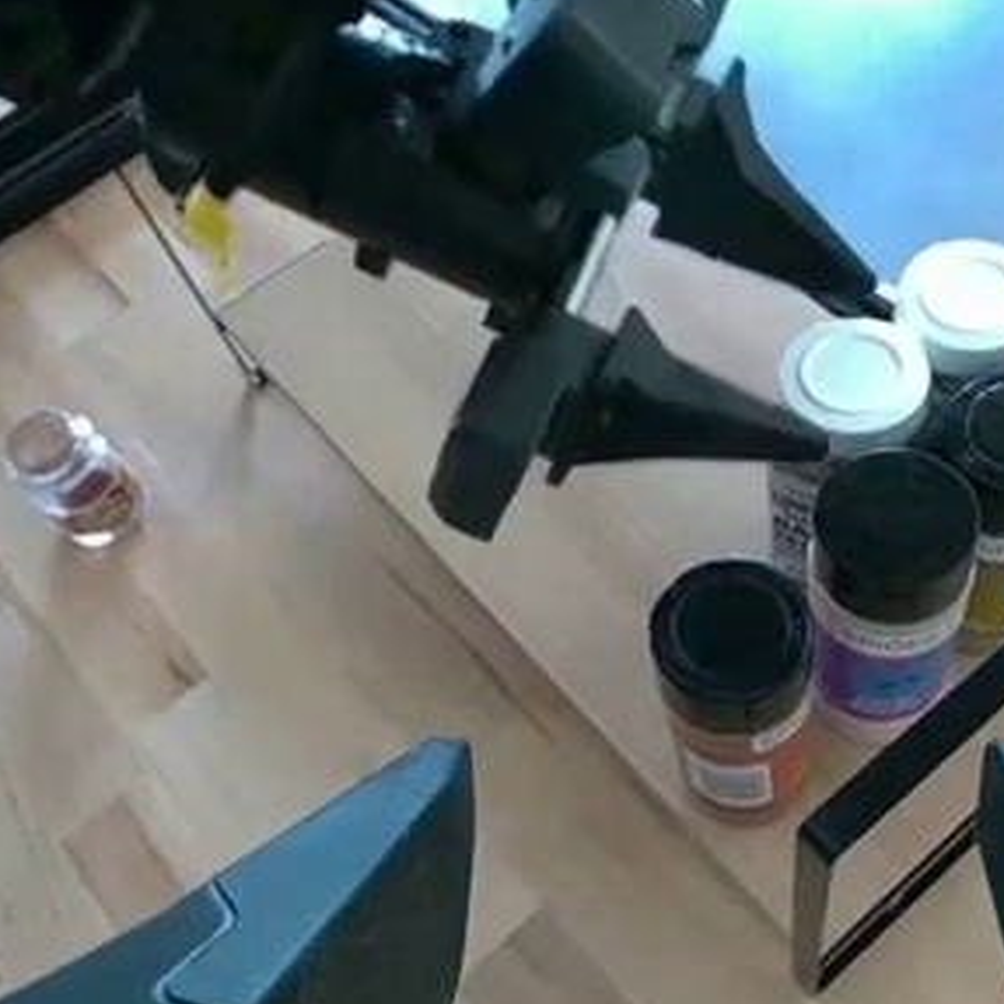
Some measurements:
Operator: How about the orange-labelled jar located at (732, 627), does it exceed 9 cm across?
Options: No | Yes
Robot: No
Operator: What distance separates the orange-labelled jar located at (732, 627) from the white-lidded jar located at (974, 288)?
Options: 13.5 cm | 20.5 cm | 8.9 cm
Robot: 13.5 cm
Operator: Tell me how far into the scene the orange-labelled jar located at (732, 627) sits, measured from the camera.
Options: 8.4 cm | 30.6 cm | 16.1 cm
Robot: 30.6 cm
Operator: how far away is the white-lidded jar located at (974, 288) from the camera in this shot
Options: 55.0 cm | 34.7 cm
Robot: 34.7 cm
